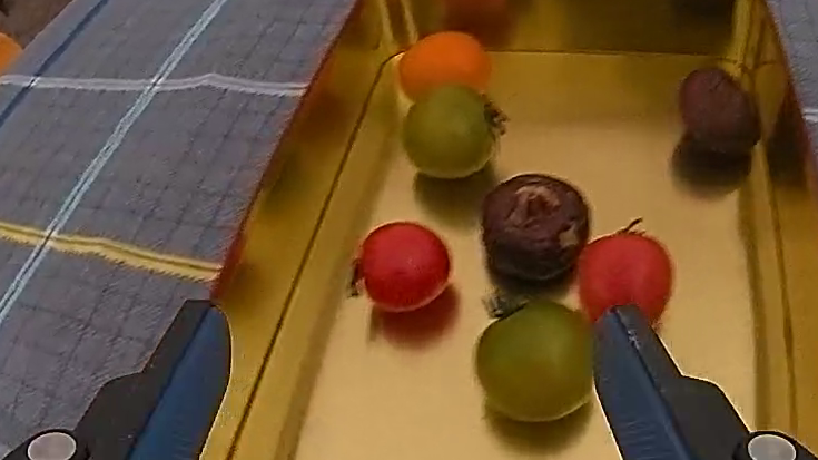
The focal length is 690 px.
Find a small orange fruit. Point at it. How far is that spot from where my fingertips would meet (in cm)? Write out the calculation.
Where the fingertips would meet: pixel (406, 309), depth ≈ 13.1 cm
Small orange fruit: pixel (445, 61), depth ≈ 28.1 cm
Ahead = object depth − fingertip depth = 28.1 − 13.1 = 15.0 cm
Right of the fingertips ≈ 1.6 cm
Down from the fingertips ≈ -6.4 cm
Distance = √(ahead² + right² + down²) = √(15.0² + 1.6² + (-6.4)²) = 16.4 cm
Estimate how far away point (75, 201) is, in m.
0.30
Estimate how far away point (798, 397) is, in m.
0.17
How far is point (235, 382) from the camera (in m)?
0.20
